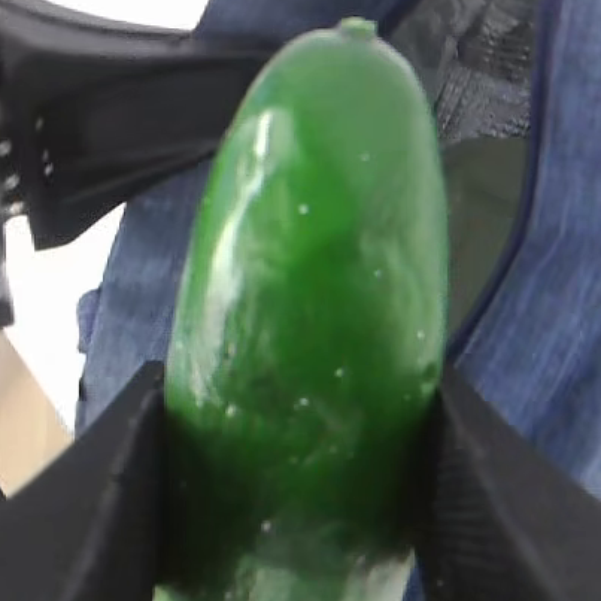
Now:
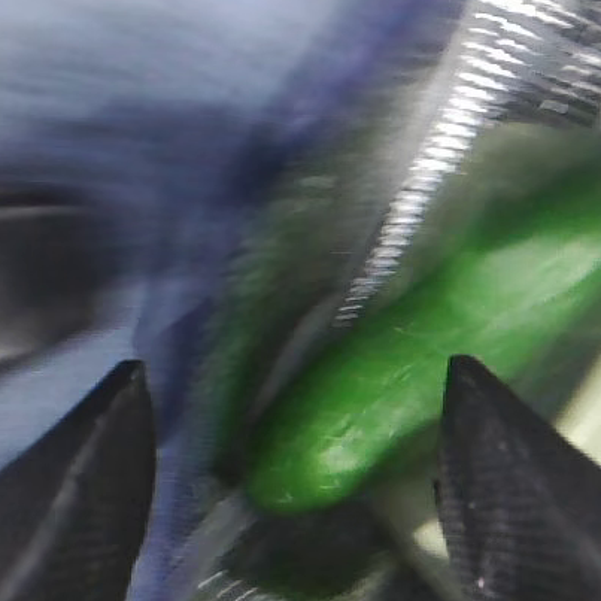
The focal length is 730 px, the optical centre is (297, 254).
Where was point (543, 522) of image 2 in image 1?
on the gripper
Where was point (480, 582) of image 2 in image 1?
on the gripper
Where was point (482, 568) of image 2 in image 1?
on the gripper
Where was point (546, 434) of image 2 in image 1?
on the gripper
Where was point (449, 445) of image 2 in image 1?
on the gripper
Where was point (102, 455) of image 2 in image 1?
on the gripper
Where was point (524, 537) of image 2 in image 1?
on the gripper
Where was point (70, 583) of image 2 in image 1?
on the gripper
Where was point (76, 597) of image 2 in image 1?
on the gripper
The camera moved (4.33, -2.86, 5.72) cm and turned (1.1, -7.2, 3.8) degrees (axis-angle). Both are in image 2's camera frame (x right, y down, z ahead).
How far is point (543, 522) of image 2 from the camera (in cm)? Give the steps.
Same point in image 1: it moves with the camera, so can't triangulate
Estimated depth ≈ 7.6 cm
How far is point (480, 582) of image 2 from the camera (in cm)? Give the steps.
Same point in image 1: it moves with the camera, so can't triangulate
Estimated depth ≈ 9.8 cm
